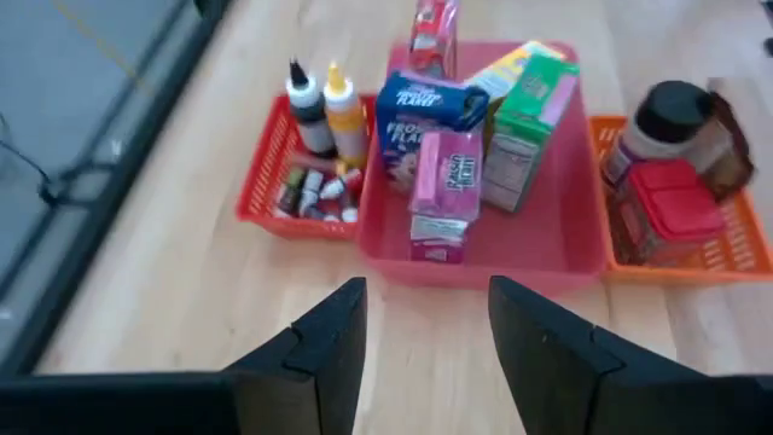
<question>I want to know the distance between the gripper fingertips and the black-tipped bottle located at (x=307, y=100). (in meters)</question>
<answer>0.285 m.</answer>
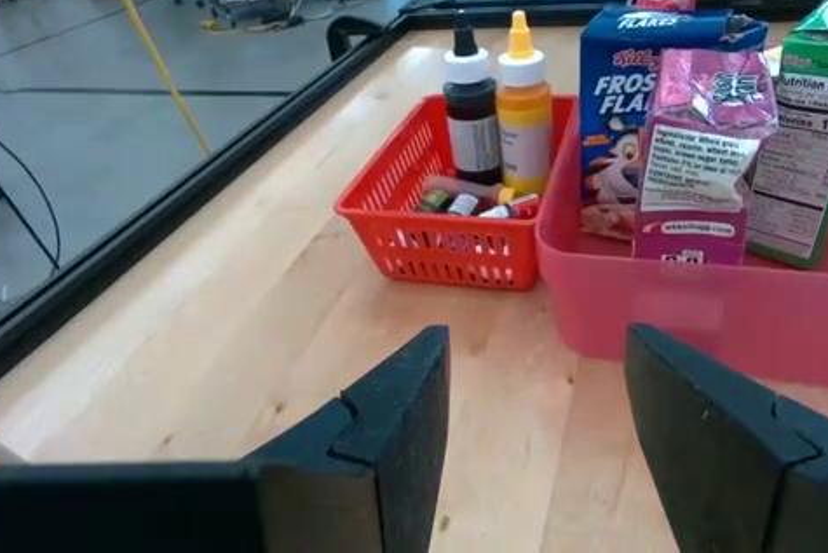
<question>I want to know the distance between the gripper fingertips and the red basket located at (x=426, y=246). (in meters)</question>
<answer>0.196 m.</answer>
